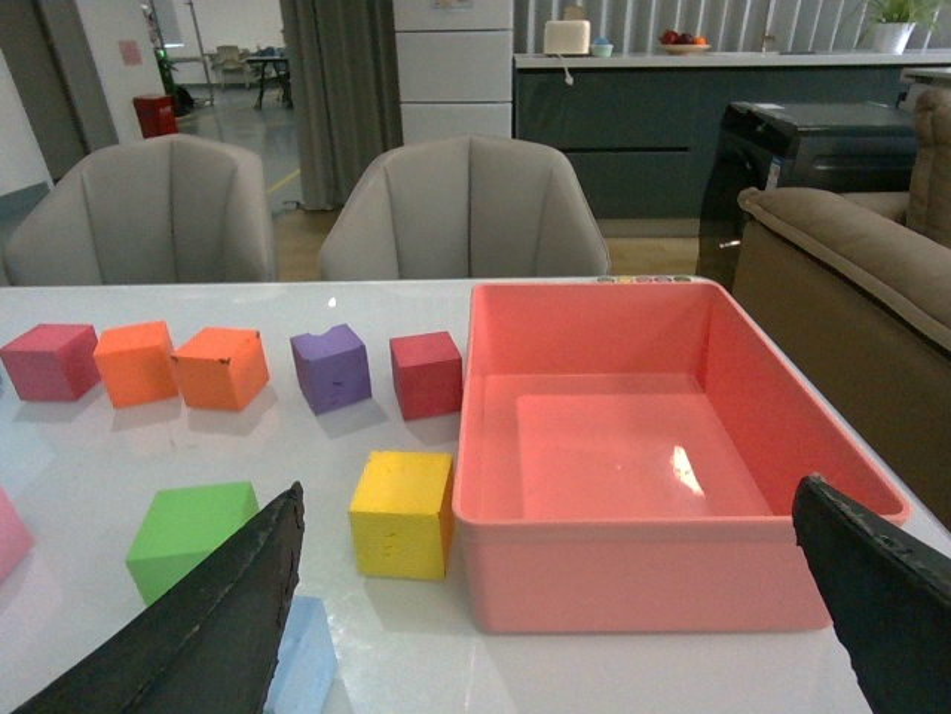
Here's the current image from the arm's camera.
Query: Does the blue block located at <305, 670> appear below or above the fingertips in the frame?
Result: below
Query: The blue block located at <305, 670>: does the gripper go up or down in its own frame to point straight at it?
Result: down
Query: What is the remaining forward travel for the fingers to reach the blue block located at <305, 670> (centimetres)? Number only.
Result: 10.9
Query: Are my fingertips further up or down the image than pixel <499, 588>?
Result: up
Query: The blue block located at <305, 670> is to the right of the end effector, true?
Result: no
